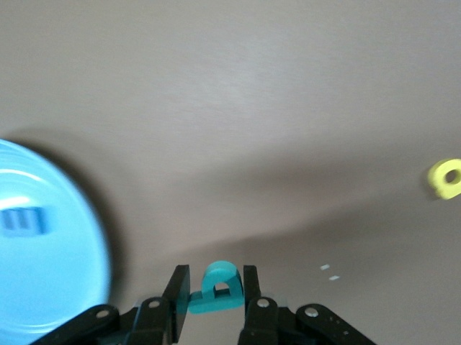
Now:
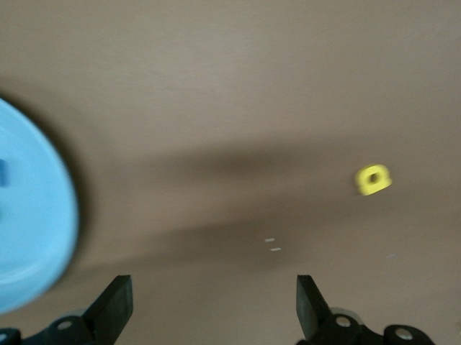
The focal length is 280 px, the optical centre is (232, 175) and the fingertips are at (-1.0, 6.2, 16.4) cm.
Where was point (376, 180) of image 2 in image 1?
[456, 178]
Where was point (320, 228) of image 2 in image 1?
[389, 247]
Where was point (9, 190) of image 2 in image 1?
[50, 236]
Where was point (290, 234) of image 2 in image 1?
[350, 258]
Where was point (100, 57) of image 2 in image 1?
[114, 92]
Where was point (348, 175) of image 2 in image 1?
[419, 176]
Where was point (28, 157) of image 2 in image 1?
[62, 202]
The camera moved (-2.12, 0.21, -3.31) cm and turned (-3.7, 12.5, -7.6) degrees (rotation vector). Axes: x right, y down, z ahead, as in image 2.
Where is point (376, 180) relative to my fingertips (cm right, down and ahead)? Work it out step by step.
Same point in image 1: (456, 178)
Lens distortion: small
Corrected for the turn = (456, 178) rotated by (3.7, -12.5, 7.6) degrees = (369, 183)
Disparity in x = 369 - 376 = -7 px, too small to triangulate
Depth by eye ≈ 25.7 cm
Right of the camera = (x - centre x) * depth / focal length = (376 - 232) * 25.7 / 280 = 13.2 cm
Down from the camera = (y - centre y) * depth / focal length = (180 - 175) * 25.7 / 280 = 0.5 cm
Offset = (right, down, depth) - fingertips = (13.2, 0.5, 25.7) - (-1.0, 6.2, 16.4) = (14.2, -5.7, 9.3) cm
Between the fingers? no
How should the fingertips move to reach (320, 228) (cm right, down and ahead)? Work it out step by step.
Same point in image 1: (389, 247)
Lens distortion: small
Corrected for the turn = (389, 247) rotated by (3.7, -12.5, 7.6) degrees = (307, 237)
Disparity in x = 307 - 320 = -13 px
Pixels from centre = 307 - 232 = 75 px
Depth = (focal length * move right - pixels from centre * move ahead) / disparity = (280 * (-2.12) - 75 * (-3.31)) / (-13) = (-593.6 - (-248.25)) / (-13) = -345.35 / (-13) = 26.6 cm
Right of the camera = (x - centre x) * depth / focal length = (320 - 232) * 26.6 / 280 = 8.4 cm
Down from the camera = (y - centre y) * depth / focal length = (228 - 175) * 26.6 / 280 = 5.0 cm
Offset = (right, down, depth) - fingertips = (8.4, 5.0, 26.6) - (-1.0, 6.2, 16.4) = (9.4, -1.2, 10.2) cm
Between the fingers? no
